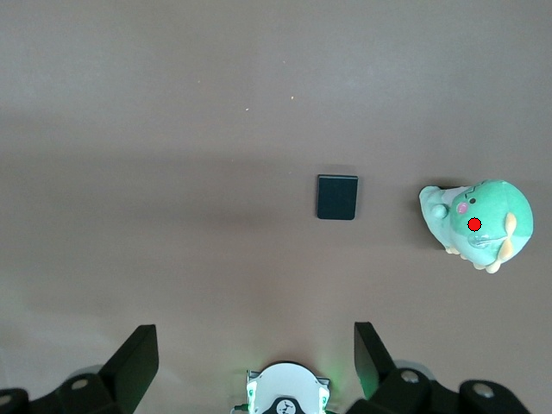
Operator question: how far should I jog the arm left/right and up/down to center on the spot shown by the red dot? 29 cm right and 0 cm up.
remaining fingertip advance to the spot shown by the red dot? Roughly 30 cm.
